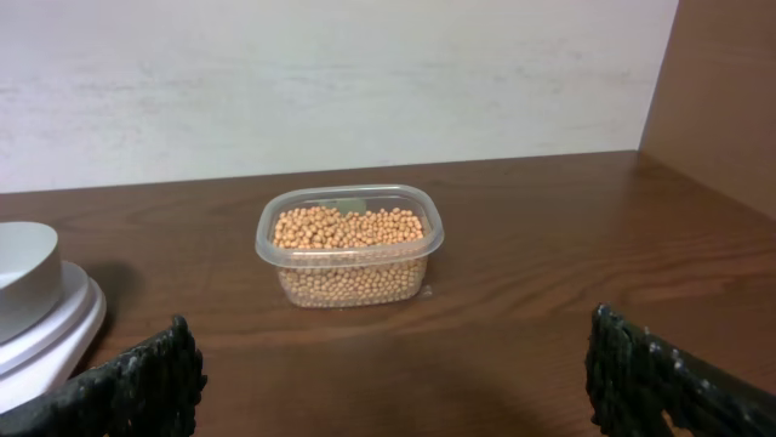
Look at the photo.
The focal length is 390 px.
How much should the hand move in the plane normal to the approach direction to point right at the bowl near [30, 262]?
251 millimeters left / 73 millimeters down
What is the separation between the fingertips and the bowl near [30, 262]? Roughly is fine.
308 millimeters
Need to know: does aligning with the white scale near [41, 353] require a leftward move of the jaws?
Yes
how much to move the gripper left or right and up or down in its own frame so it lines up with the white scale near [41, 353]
245 millimeters left / 134 millimeters down
